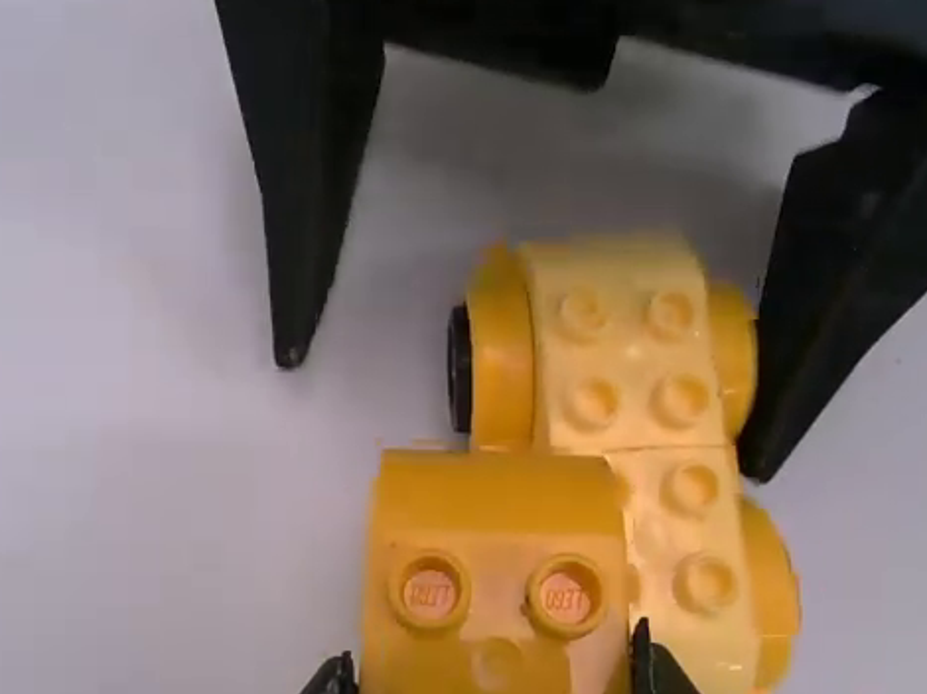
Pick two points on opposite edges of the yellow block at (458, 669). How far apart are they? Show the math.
Real span ≈ 3.1 cm
Edges: (361, 669), (626, 669)
Apparent span = 626 − 361 = 265 px
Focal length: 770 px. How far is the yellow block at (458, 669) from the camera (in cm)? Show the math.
Depth = focal length × real span ÷ apparent span = 770 × 3.1 ÷ 265 = 9.0 cm
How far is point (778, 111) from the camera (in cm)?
20.5
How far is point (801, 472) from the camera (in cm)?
17.9
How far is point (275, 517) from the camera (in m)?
0.169
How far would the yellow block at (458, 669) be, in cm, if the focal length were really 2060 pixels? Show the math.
Depth = focal length × real span ÷ apparent span = 2060 × 3.1 ÷ 265 = 24.1 cm
